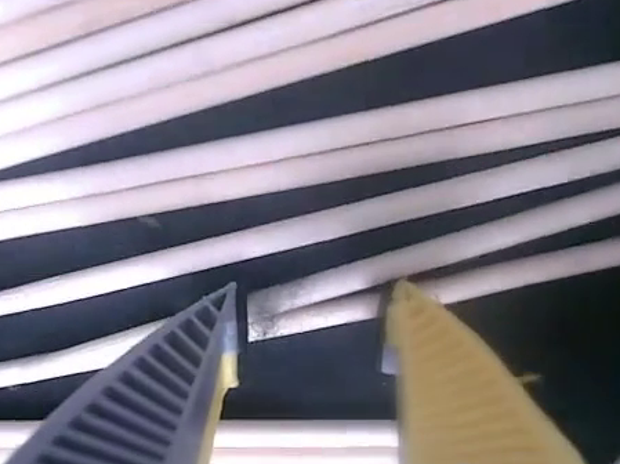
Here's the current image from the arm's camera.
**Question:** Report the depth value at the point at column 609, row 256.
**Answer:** roughly 0.135 metres

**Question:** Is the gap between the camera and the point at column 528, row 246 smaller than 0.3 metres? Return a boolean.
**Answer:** true

